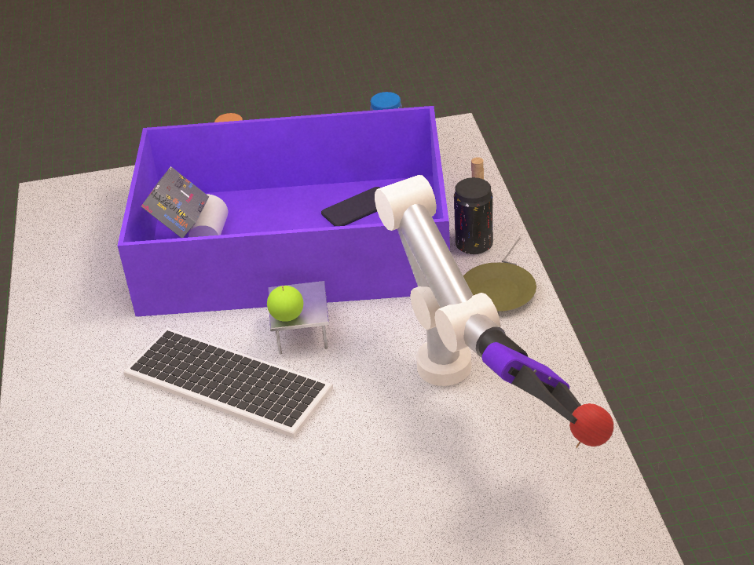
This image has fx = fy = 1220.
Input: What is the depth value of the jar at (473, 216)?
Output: Approximately 7.6 ft.
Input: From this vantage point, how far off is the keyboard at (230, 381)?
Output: Approximately 7.0 ft.
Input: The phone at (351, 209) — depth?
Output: Approximately 8.2 ft.
